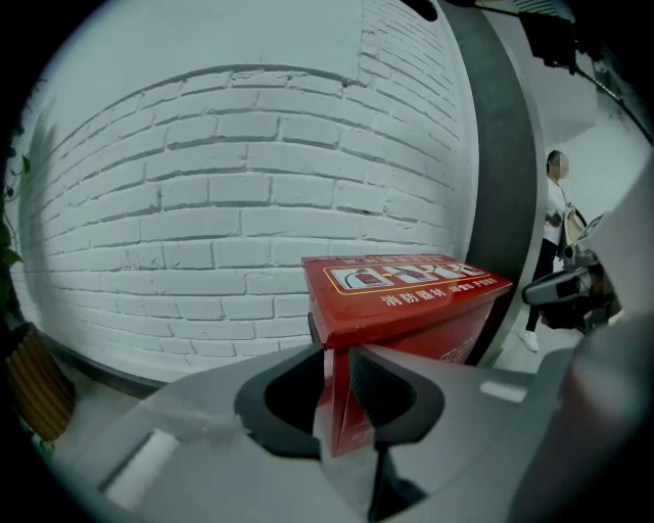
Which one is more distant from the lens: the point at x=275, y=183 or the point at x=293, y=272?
the point at x=293, y=272
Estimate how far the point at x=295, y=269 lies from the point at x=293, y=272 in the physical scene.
Best guess: 0.8cm.
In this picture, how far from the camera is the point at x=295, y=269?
32.4cm, roughly.
